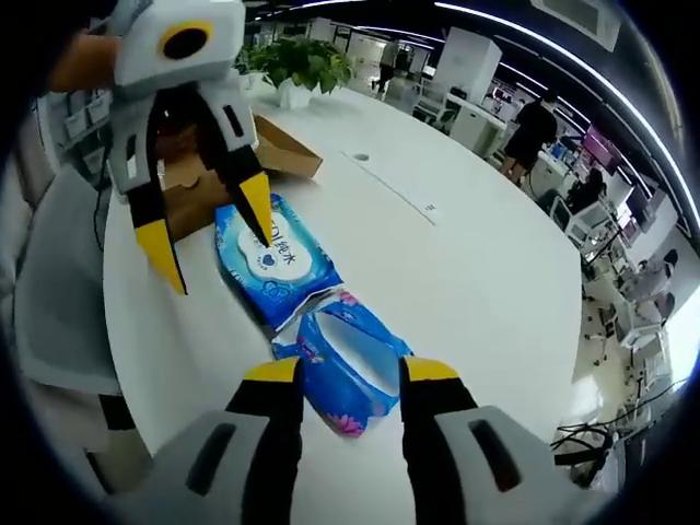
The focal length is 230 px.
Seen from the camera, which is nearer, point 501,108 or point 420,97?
point 420,97

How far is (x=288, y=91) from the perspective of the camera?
0.638 meters

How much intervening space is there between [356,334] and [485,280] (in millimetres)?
279

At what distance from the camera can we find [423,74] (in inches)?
163.79

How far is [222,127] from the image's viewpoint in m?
0.112

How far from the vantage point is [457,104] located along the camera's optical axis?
241.0cm

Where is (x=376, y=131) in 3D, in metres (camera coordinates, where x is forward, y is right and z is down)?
(0.671, 0.086, -0.415)

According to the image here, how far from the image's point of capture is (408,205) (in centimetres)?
43.6

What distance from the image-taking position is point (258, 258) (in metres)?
0.256

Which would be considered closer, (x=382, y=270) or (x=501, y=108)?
(x=382, y=270)

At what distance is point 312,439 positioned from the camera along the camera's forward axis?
0.175 metres

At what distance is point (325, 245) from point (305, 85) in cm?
63.5

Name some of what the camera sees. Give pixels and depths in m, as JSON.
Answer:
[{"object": "blue soft pack", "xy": [348, 359], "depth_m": 0.183}, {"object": "potted plant", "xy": [290, 66], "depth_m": 0.538}, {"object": "white table", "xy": [480, 273], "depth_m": 0.360}, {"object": "brown cardboard shoe box", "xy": [190, 203], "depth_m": 0.262}]

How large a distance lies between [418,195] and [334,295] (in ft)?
1.086

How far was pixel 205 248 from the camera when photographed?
0.285 metres

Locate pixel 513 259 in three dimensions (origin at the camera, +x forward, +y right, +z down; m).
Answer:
(0.410, 0.354, 0.003)

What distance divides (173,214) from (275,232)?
158 millimetres

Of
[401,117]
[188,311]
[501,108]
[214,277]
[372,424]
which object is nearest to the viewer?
[372,424]
